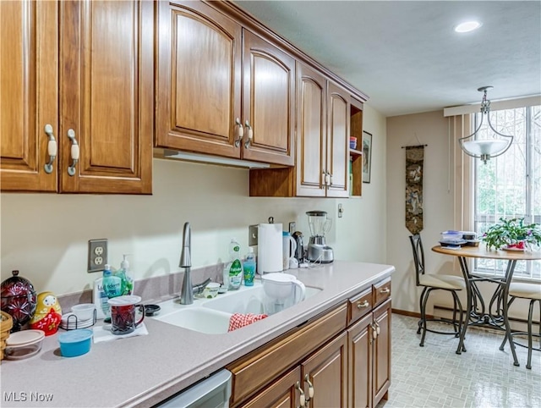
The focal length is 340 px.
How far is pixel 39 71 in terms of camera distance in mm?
885

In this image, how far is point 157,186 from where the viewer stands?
157 cm

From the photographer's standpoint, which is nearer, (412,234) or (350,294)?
(350,294)

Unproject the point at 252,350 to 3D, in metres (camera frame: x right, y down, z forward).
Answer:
(-0.06, 0.49, 1.14)

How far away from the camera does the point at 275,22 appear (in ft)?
6.53

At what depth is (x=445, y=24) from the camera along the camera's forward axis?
1988 mm

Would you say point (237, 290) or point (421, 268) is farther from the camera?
point (421, 268)

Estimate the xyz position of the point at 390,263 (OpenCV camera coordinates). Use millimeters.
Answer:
(1490, 742, 4285)

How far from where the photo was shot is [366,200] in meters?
3.83

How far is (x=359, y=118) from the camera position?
2816mm

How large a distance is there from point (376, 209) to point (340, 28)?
247 centimetres

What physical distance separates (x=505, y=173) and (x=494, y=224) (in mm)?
557

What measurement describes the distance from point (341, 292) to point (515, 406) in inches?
65.9

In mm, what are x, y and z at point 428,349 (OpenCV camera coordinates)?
(1480, 1361, 3229)

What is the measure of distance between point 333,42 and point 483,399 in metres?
2.64

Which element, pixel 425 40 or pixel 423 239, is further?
pixel 423 239

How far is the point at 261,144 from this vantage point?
168 centimetres

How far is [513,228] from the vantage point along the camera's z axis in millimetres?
3137

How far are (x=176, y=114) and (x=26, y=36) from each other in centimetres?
48

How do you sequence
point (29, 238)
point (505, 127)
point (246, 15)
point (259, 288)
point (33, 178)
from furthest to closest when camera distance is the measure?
1. point (505, 127)
2. point (259, 288)
3. point (246, 15)
4. point (29, 238)
5. point (33, 178)

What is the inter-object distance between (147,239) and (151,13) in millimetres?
893

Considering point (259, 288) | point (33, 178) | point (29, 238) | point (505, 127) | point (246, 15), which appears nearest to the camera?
point (33, 178)

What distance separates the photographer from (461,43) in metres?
2.24
